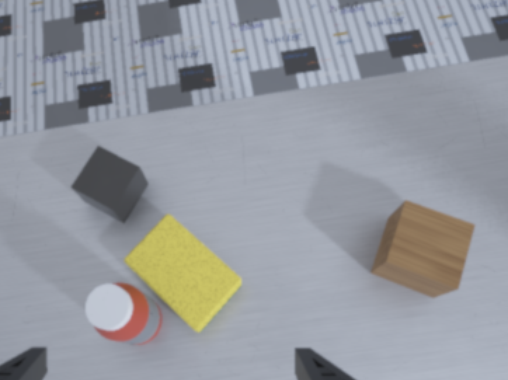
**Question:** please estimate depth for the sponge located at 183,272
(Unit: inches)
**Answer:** 17.0 in.

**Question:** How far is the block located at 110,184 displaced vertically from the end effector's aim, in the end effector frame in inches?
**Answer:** Up 1.0 in.

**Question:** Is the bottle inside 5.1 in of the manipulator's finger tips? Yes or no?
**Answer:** No.

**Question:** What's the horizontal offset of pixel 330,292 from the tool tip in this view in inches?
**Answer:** Right 4.8 in.

